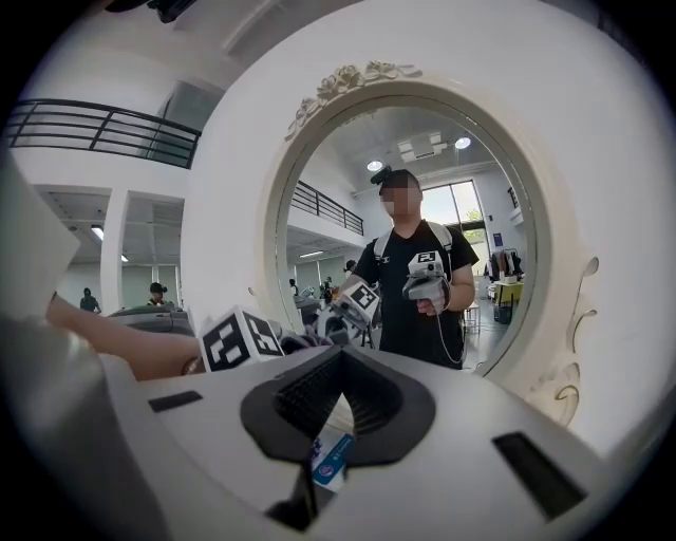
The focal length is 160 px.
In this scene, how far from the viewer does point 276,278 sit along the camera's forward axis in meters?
0.345

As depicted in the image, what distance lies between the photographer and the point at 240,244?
0.383 m

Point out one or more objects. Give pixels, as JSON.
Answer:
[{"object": "mirror", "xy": [423, 244]}]

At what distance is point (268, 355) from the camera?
13.7 centimetres

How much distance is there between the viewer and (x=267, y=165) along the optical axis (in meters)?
0.326

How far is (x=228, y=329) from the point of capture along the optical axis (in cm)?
13.2

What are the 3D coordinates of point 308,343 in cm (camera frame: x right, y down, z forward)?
(-6.0, 14.2, 28.1)

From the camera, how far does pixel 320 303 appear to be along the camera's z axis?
121.7cm

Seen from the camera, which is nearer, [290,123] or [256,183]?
[290,123]

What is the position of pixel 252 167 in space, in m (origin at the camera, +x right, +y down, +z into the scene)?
(-0.238, -0.275, 0.360)

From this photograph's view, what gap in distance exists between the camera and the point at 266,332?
0.548 feet

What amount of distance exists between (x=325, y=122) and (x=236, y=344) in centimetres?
42.8

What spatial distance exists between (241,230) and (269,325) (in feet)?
1.026

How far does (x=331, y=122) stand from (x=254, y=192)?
0.249 meters

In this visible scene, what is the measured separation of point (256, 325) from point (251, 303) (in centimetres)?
24.1

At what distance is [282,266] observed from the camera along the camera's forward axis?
1.183ft
